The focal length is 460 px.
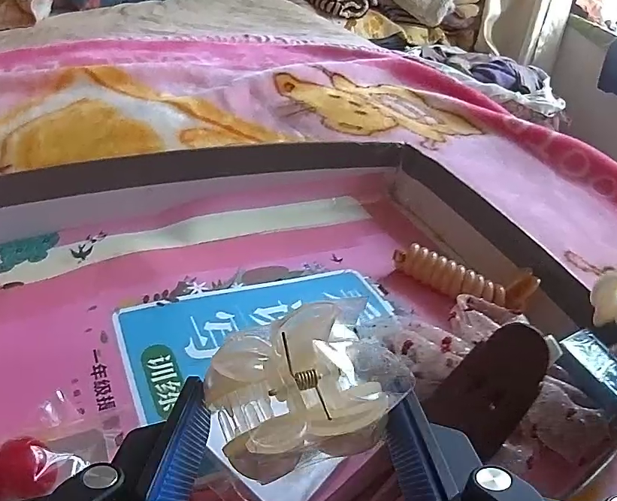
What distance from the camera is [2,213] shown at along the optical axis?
0.652ft

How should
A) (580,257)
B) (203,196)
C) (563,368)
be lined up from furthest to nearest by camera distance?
(580,257)
(203,196)
(563,368)

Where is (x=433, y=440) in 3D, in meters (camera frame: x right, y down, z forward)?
(0.026, 0.039, 0.089)

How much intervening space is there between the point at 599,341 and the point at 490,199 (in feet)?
0.595

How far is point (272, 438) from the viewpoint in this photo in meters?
0.092

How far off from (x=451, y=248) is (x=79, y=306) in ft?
0.692

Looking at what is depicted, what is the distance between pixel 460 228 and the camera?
0.272 meters

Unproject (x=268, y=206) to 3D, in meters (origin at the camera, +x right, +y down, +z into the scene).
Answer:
(-0.023, -0.026, 0.271)

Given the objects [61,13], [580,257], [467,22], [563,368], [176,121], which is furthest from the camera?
[467,22]

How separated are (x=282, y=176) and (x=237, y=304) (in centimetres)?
10.3

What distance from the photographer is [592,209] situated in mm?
385

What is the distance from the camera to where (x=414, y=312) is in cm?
22.0

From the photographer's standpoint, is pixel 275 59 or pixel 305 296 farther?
pixel 275 59

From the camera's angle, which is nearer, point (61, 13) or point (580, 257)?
point (580, 257)

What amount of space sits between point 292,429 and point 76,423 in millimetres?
93

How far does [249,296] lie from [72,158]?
0.183 m

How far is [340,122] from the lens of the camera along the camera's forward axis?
1.359 feet

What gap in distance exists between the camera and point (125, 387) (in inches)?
6.09

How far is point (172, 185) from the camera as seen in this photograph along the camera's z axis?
0.243 m

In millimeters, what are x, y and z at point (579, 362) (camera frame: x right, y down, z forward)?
(119, 47, 174)

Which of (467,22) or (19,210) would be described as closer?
(19,210)

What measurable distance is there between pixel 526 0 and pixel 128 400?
1.887 m

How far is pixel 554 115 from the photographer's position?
122.3 cm
